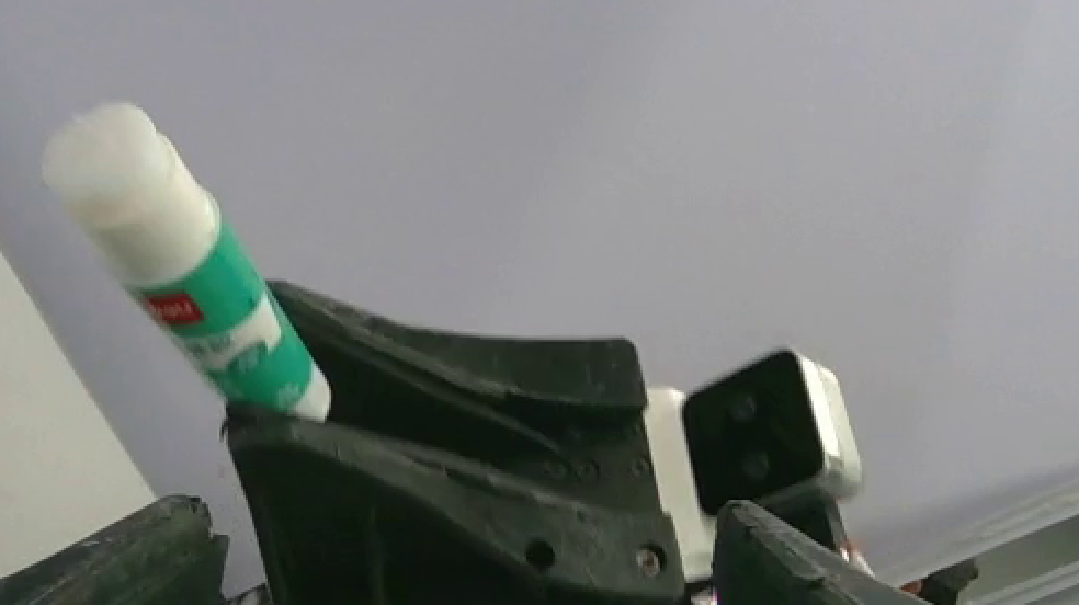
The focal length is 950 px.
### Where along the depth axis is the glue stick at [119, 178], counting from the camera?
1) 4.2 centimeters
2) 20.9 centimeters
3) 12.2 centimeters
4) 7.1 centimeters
3

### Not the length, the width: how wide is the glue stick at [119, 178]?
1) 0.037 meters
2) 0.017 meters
2

